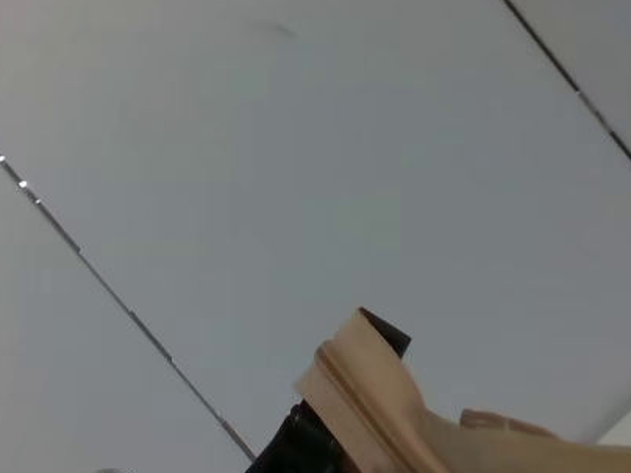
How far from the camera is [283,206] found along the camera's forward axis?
2.472 feet

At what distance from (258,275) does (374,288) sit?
94 mm

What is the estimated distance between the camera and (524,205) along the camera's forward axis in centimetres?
78.3

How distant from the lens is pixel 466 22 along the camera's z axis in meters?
0.780

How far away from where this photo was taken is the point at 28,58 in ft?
2.386

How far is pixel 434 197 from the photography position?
2.534ft

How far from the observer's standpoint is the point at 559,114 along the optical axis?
0.789m

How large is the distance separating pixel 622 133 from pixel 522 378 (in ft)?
0.723

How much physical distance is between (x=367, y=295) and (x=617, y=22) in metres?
0.286

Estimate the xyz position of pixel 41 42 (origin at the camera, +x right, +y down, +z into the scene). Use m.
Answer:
(-0.210, -0.148, 0.729)

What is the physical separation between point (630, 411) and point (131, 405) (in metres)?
0.407

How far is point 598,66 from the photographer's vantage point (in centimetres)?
76.9

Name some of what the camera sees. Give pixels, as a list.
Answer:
- zipper [427, 469]

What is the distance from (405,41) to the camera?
2.533 ft

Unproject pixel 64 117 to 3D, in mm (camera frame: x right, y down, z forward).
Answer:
(-193, -91, 730)
